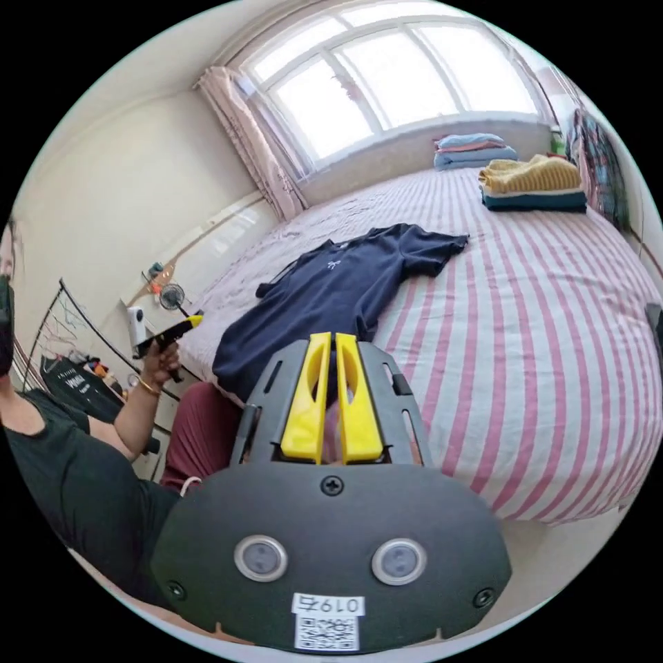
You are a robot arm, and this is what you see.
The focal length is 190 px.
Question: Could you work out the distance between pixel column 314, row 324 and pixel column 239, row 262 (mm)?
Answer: Around 1612 mm, point to point.

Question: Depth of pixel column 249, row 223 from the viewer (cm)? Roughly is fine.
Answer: Approximately 180 cm.

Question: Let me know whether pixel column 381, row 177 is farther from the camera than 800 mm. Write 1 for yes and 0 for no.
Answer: 1

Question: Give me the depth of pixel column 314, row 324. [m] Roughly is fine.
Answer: It's 0.39 m away.

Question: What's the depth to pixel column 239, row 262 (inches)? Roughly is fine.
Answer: Roughly 63 in from the viewpoint.

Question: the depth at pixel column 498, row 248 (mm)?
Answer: Pixel column 498, row 248 sits about 280 mm away.

